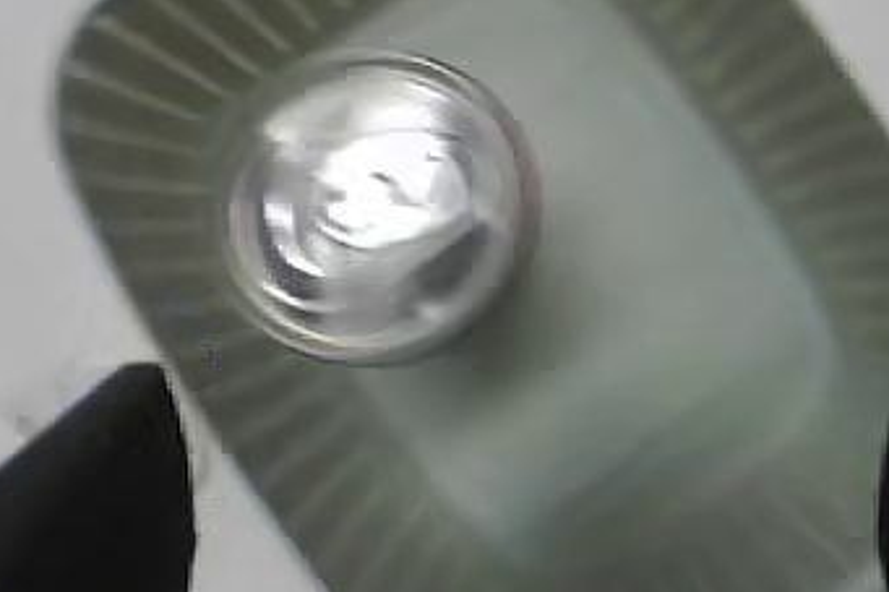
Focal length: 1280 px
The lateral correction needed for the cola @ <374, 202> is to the left.
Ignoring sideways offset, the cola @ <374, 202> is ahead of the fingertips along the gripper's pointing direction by 106 mm.
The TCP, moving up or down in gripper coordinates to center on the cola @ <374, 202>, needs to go 21 mm down.
